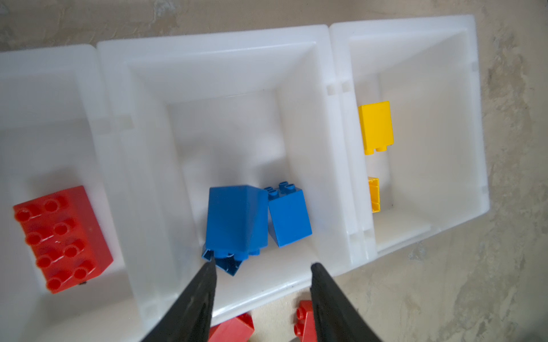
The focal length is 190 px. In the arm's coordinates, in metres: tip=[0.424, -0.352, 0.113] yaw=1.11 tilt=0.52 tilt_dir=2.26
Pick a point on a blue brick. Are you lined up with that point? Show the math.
Blue brick: at (237, 218)
Where the gripper would land: (251, 251)
Gap right in the image ≈ -0.009 m
Gap up in the image ≈ 0.019 m
Image right, in the arm's axes = (cos(yaw), sin(yaw)) = (cos(1.11), sin(1.11)) = (0.445, 0.896)
Image up, in the arm's axes = (-sin(yaw), cos(yaw)) = (-0.896, 0.445)
Move = gap right * image right + gap up * image up = -0.009 * (0.445, 0.896) + 0.019 * (-0.896, 0.445) = (-0.021, 0.000) m
Target = tip + move = (0.424, -0.352) + (-0.021, 0.000) = (0.403, -0.352) m
Distance to move = sqrt((-0.021)^2 + 0.000^2) = 0.021 m
Lined up (within 0.02 m)? 0.021 >= 0.02, so no
